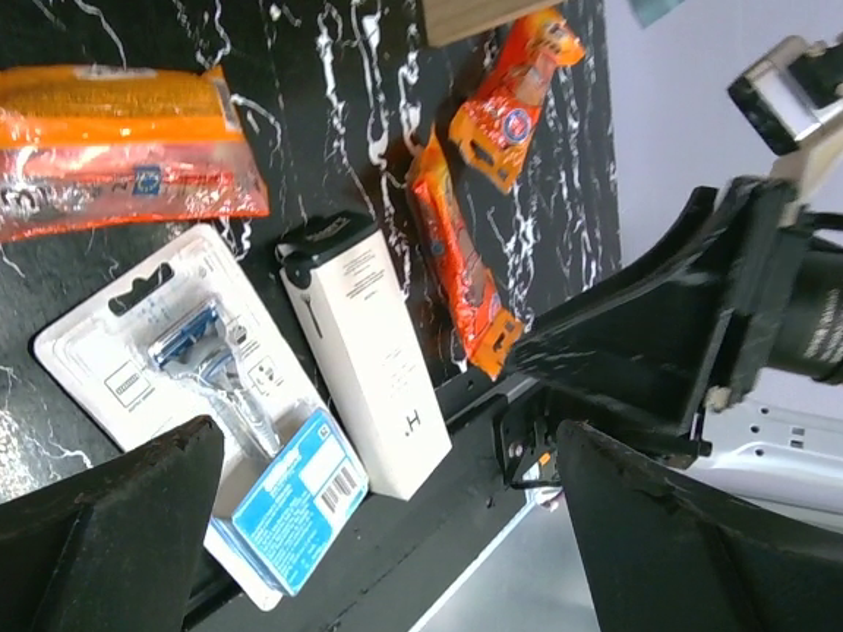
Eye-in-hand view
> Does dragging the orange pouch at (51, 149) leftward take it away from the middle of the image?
Yes
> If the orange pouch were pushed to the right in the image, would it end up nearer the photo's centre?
Yes
